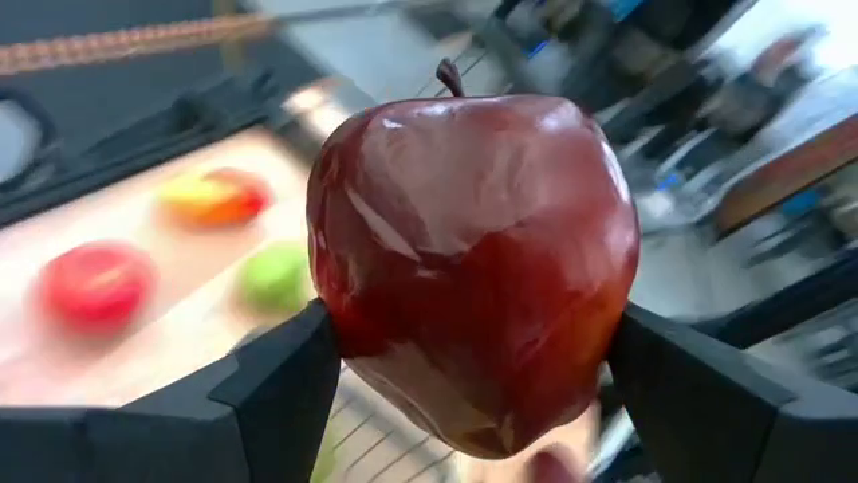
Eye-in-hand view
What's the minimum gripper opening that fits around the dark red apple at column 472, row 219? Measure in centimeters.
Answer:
6.8 cm
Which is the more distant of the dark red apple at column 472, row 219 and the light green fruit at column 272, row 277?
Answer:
the light green fruit
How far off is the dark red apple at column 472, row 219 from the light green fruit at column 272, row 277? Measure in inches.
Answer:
17.1 in
